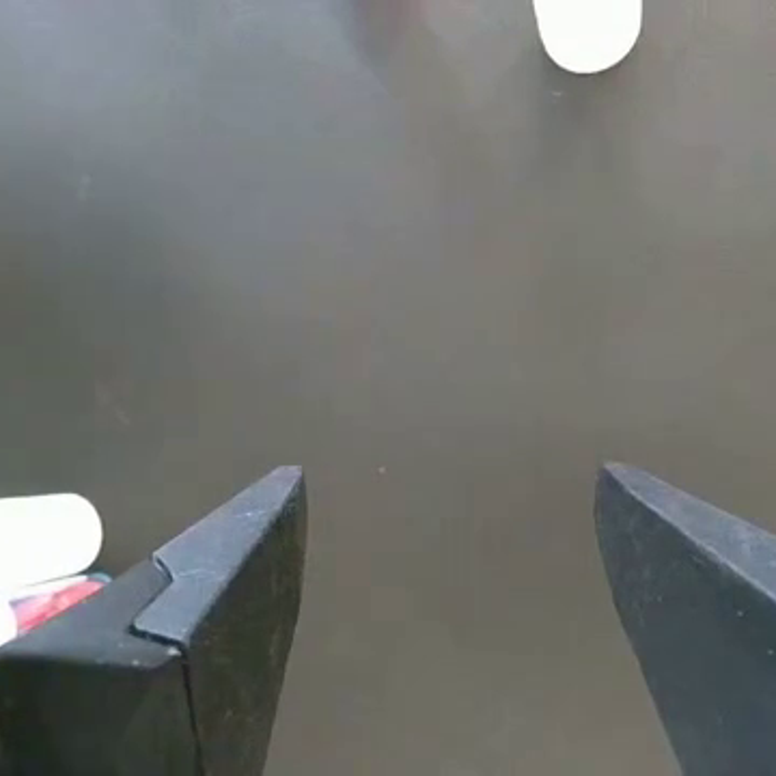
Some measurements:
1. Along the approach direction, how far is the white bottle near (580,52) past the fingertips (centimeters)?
16.5 cm forward.
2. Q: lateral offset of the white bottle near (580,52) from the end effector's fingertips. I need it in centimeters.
Close to 4.9 cm to the right.
